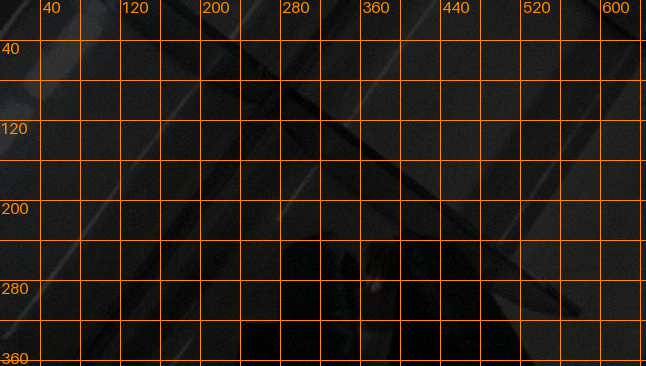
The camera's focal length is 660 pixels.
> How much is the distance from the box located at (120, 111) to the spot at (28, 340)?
Approx. 4.4 cm.
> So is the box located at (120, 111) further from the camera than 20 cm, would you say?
Nope.
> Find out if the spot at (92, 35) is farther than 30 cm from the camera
Nope.
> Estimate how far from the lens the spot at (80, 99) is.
Approx. 12.0 cm.
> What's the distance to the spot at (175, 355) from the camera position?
Approx. 11.8 cm.
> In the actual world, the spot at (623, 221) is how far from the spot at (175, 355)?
Approx. 8.9 cm.
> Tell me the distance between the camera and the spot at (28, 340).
Approx. 11.4 cm.
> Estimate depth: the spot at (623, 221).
Approx. 12.9 cm.
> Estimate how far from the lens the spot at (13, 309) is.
Approx. 11.4 cm.
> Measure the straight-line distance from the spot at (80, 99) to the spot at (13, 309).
Approx. 3.9 cm.
